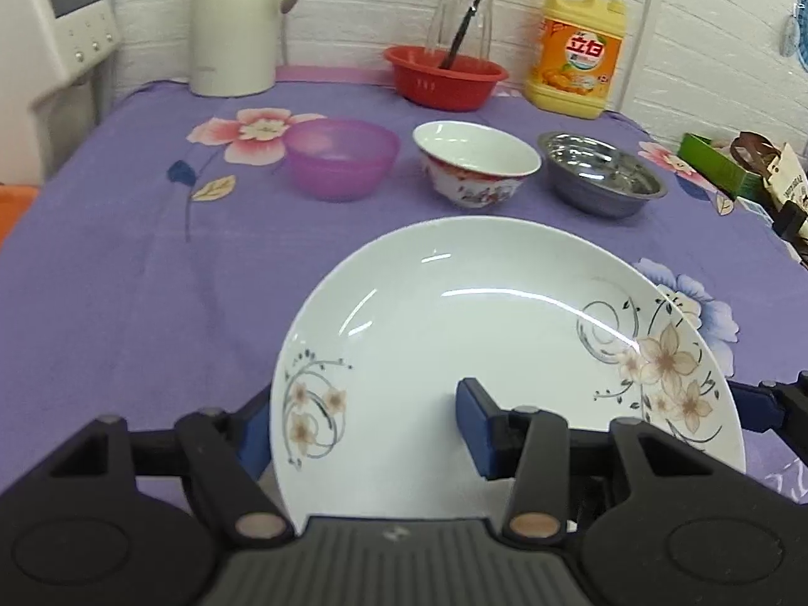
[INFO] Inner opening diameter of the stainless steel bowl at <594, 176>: 126 mm
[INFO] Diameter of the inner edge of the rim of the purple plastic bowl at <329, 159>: 88 mm
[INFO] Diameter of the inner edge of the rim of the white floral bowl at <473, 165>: 102 mm
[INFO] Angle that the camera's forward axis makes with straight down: 49 deg
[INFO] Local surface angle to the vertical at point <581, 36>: 5 deg
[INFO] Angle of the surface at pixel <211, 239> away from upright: 90 deg
